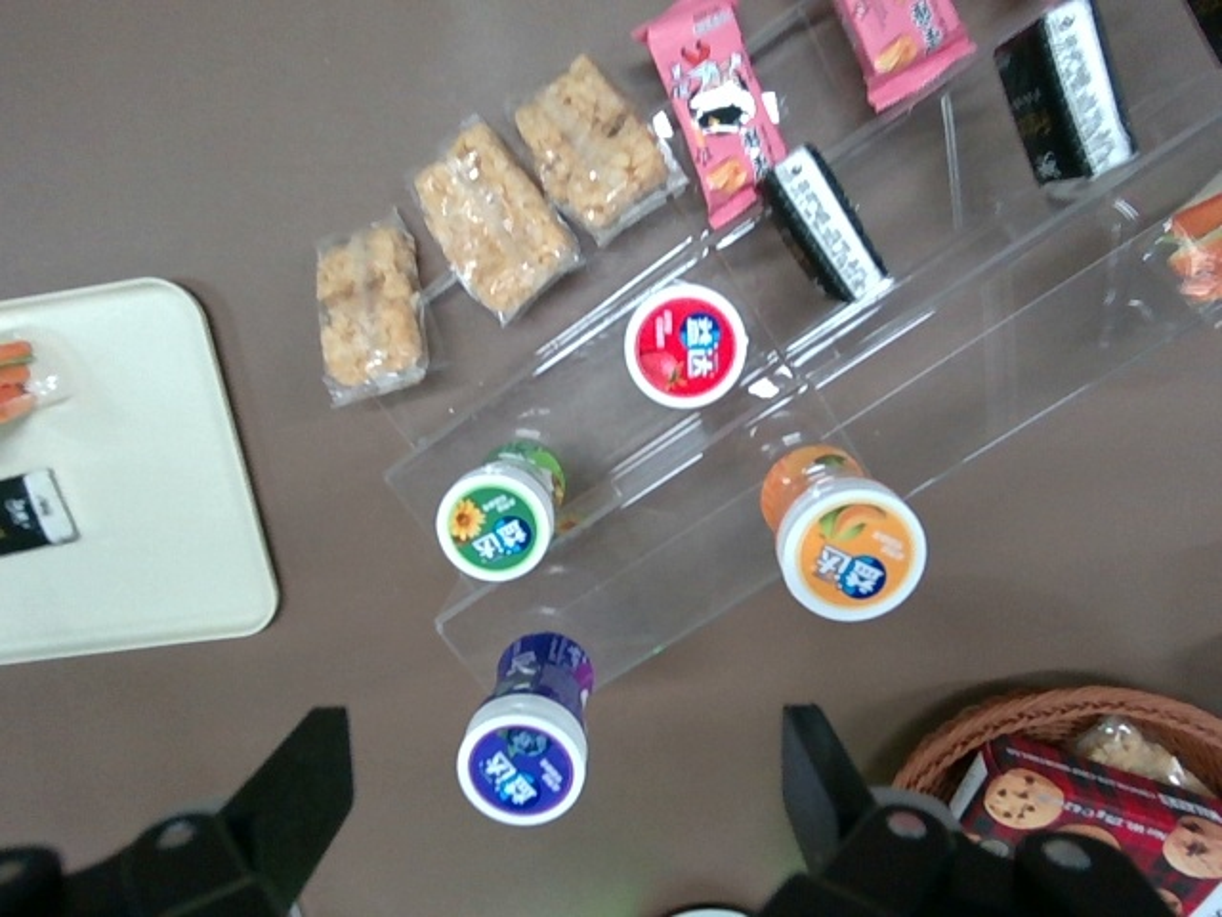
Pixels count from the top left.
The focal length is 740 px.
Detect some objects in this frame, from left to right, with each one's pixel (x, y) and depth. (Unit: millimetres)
orange wrapped snack: [16, 400], 513 mm
black wrapped snack: [33, 512], 519 mm
white tray: [144, 453], 534 mm
pink snack packet: [697, 46], 394 mm
black wrapped snack: [820, 224], 339 mm
orange lidded bottle: [848, 547], 280 mm
pink snack packet: [902, 46], 389 mm
wicker basket: [936, 767], 500 mm
red cookie box: [1014, 788], 464 mm
black wrapped snack: [1062, 92], 323 mm

